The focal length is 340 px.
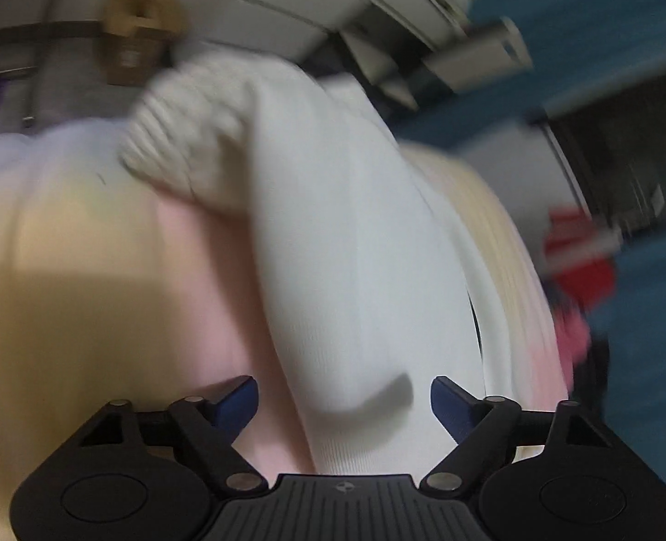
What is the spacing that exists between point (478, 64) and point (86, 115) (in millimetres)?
1380

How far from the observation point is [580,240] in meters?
1.087

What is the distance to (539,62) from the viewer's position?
1367mm

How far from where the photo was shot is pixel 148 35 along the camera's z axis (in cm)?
76.6

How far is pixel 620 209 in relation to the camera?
1337 mm

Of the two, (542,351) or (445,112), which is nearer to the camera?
(542,351)

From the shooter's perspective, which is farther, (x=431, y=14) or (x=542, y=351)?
(x=431, y=14)

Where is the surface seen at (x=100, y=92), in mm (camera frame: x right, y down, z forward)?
(-784, -623, 851)

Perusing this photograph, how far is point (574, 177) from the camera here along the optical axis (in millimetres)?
1449

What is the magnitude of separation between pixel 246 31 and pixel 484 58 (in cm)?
84.6

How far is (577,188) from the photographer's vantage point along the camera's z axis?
1.443 meters

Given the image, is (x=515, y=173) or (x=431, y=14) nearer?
(x=431, y=14)

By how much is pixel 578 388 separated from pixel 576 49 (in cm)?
173.6

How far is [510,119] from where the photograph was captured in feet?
5.028

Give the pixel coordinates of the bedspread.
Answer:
[112,273]

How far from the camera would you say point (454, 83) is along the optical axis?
47.36 inches

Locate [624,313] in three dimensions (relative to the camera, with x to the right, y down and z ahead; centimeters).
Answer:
(146.9, 18.0, 125.8)

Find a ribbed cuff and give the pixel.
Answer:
[181, 140]

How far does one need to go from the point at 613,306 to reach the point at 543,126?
1.019m

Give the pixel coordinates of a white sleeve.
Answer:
(355, 265)
